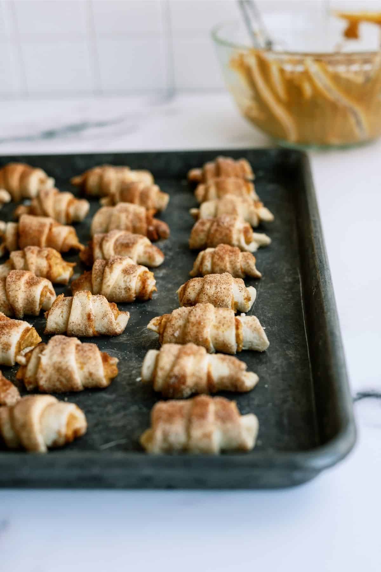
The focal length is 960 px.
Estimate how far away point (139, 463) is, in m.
0.574
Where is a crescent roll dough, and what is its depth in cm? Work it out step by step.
Pixel: (210, 329)
Endpoints: (150, 322), (265, 336)
Size in pixels = √((265 - 150)² + (336 - 322)²) = 116 px
Physical size ≈ 8.3 cm
Depth = focal length · physical size / size in pixels = 960 · 8.3 / 116 = 68.7 cm
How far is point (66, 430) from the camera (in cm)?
61.1
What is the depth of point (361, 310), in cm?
75.5
